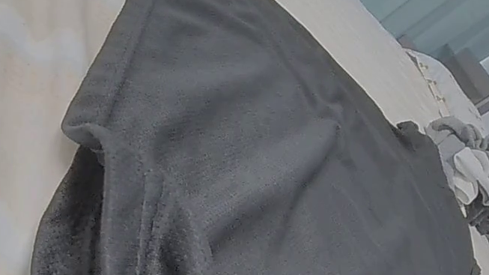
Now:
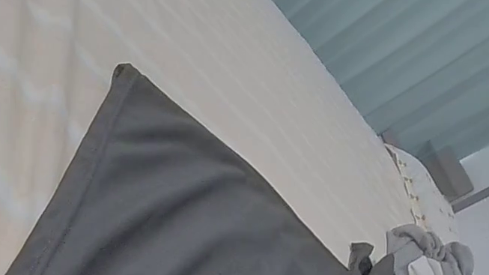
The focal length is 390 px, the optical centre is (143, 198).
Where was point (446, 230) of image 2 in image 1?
[479, 126]
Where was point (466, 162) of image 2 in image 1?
[487, 63]
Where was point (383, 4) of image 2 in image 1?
out of view
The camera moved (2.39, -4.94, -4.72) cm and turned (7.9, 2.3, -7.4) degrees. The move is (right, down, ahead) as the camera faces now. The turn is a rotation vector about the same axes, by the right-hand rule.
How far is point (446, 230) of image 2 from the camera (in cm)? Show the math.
Same point in image 1: (479, 126)
Lens distortion: too large to triangulate
Estimated depth ≈ 106.6 cm
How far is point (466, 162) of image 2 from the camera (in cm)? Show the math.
Same point in image 1: (487, 63)
Lens distortion: too large to triangulate
Estimated depth ≈ 166.0 cm
